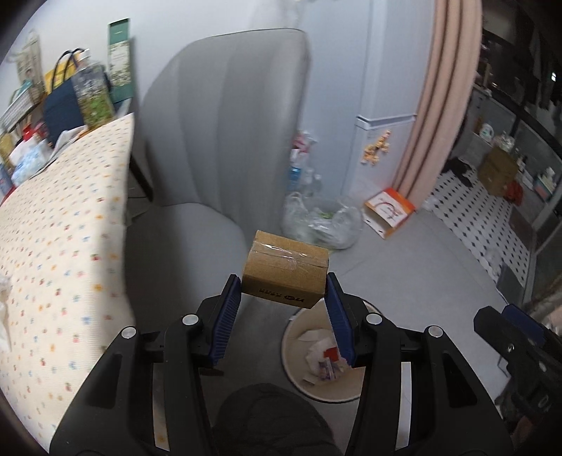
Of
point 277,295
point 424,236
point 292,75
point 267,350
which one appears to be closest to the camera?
point 277,295

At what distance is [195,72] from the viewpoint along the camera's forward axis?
0.40 m

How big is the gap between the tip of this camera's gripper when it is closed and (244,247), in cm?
38.9

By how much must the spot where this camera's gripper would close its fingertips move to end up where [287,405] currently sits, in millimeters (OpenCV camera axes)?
(10, 238, 110)

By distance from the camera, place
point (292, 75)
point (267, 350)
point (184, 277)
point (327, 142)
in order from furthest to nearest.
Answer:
1. point (327, 142)
2. point (267, 350)
3. point (184, 277)
4. point (292, 75)

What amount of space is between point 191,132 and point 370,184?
87.4cm

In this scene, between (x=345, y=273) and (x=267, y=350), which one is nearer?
(x=267, y=350)

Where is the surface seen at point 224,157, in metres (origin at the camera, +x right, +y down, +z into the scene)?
(-0.130, -0.153, 0.468)

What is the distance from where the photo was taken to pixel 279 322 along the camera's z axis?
818 mm

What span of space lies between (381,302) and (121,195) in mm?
986

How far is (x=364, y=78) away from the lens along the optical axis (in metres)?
0.59

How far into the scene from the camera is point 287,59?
258mm

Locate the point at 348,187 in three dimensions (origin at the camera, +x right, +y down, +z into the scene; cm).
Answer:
(31.1, -17.1, 94.9)

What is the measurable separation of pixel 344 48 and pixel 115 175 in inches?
32.27

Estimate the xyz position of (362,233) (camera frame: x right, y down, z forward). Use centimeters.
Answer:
(43.6, 5.0, 109.5)

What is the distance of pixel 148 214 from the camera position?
57.0cm

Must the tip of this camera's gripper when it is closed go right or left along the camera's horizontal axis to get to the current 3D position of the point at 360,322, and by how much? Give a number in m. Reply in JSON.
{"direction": "right", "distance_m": 0.034}

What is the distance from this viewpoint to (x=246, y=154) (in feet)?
1.29

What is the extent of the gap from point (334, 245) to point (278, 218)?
2.003 ft

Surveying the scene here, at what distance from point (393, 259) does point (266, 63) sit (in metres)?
1.02

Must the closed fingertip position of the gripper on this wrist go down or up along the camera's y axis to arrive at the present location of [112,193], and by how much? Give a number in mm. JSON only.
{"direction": "up", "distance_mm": 74}

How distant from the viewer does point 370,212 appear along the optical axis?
1095 millimetres

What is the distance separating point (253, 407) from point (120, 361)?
0.936 feet

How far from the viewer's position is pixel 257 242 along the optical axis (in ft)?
0.40

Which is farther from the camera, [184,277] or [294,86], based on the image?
[184,277]

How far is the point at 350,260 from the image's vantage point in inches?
38.85
